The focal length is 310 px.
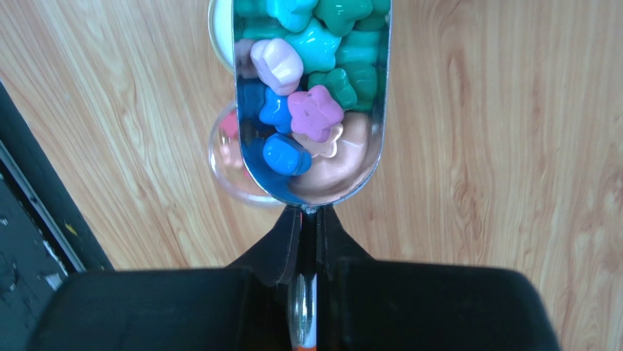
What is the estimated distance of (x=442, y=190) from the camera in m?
0.33

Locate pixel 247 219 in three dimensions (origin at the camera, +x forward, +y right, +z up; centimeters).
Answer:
(30.7, -5.9, -4.4)

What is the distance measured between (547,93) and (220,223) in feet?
1.12

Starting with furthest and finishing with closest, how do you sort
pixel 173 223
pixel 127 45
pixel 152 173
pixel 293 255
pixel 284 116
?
pixel 173 223
pixel 152 173
pixel 127 45
pixel 284 116
pixel 293 255

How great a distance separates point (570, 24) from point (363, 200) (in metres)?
0.24

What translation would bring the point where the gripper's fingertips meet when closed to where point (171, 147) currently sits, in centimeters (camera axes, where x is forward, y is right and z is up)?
(12.1, -11.7, 4.0)

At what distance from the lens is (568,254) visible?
386 mm

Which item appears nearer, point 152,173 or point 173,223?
point 152,173

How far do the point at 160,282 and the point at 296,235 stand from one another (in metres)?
0.07

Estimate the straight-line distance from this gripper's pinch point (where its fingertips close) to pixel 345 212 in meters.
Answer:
0.18

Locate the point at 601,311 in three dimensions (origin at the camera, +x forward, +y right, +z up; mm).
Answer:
(433, 408, -190)

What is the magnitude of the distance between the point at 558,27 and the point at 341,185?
30.0cm

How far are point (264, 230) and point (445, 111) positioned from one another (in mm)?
208

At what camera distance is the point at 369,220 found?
327 mm

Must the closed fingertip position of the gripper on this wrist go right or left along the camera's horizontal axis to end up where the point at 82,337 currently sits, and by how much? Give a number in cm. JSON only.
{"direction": "left", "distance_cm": 2.1}

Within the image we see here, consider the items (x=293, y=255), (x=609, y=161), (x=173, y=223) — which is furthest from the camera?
(x=609, y=161)

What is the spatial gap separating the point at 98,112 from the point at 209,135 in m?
0.09

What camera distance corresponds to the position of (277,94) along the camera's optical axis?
0.365ft

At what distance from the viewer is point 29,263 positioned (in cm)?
28.8

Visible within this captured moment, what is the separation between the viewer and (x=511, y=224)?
356 mm

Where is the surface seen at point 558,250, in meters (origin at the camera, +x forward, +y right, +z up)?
(0.381, 0.307, -0.093)

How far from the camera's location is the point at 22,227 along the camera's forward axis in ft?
0.90

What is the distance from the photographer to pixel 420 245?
349 millimetres

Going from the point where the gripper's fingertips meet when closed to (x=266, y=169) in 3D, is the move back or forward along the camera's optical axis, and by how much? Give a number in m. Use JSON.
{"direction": "back", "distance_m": 0.032}

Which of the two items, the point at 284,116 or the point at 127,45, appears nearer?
the point at 284,116

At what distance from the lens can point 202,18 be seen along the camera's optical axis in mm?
238

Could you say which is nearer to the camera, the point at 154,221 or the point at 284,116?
the point at 284,116
